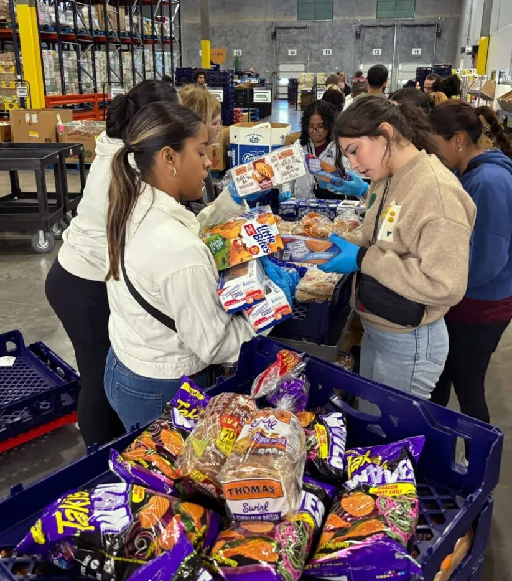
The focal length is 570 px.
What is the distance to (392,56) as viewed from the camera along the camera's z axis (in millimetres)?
23242

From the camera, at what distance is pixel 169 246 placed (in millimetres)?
1317

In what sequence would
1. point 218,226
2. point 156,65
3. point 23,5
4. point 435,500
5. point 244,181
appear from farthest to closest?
point 156,65
point 23,5
point 244,181
point 218,226
point 435,500

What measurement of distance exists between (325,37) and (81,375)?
24.1 meters

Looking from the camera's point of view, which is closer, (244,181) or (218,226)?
(218,226)

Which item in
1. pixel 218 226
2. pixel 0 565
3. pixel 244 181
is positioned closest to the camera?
pixel 0 565

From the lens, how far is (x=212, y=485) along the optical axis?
38.8 inches

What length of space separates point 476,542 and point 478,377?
124 centimetres

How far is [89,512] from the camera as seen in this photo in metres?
0.90

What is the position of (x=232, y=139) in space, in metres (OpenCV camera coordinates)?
(-0.18, -1.13, 4.29)

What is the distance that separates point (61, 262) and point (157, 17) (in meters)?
15.1

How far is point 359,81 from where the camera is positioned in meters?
10.6

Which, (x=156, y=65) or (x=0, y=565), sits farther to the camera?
(x=156, y=65)

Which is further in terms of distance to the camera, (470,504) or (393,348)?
(393,348)

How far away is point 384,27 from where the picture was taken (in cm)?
2301

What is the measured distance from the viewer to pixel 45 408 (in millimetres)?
2905

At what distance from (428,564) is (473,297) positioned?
55.3 inches

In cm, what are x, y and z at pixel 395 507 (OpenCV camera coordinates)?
(23, 35, 93)

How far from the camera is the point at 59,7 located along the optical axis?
418 inches

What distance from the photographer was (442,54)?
2290 centimetres

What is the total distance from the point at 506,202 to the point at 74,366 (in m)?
2.84

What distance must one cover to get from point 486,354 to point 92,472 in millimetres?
1596

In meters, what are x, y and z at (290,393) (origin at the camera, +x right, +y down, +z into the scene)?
(0.07, 0.22, 1.25)
